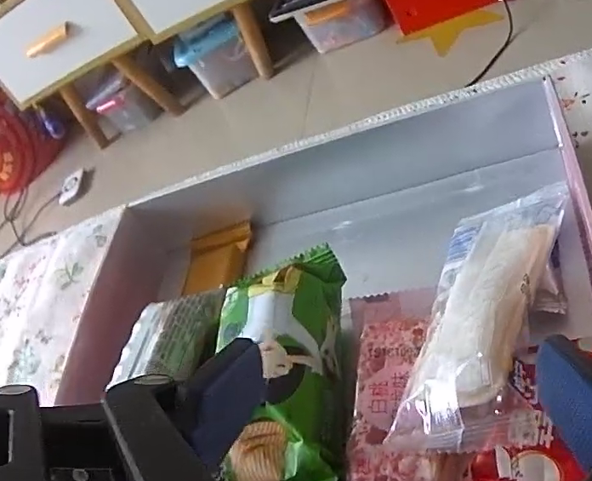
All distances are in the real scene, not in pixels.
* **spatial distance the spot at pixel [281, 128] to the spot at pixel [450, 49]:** 31.6 centimetres.
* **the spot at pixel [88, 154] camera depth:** 142.9 centimetres.
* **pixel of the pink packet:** [388, 409]
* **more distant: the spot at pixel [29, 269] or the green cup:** Not visible.
